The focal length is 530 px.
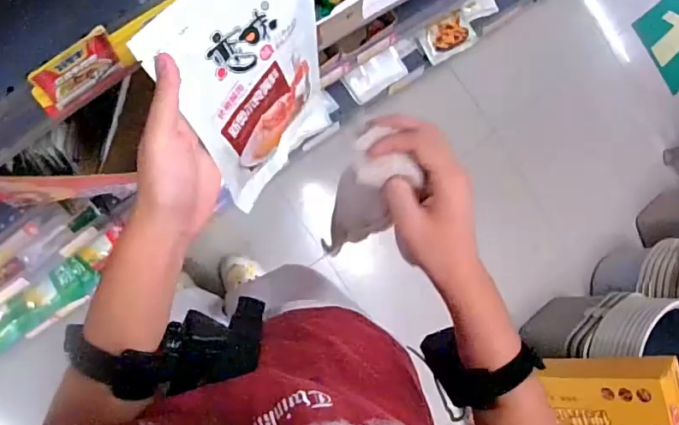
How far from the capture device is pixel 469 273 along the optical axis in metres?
0.37

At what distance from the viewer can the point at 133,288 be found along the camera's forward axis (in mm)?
292

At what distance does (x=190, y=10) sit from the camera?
0.29m

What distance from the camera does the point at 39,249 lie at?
755 mm

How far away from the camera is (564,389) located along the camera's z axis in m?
0.98

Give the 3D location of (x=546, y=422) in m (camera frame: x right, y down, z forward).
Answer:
(0.163, 0.160, 0.362)

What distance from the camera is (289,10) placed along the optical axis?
1.090 ft

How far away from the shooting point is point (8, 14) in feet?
1.02

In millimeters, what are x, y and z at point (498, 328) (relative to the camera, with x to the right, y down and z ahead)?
(119, 85, 373)

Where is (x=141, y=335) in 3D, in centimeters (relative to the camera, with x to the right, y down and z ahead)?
(-12.1, 7.8, 30.5)

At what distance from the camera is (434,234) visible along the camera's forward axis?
1.205ft

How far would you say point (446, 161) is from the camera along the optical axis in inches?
14.26
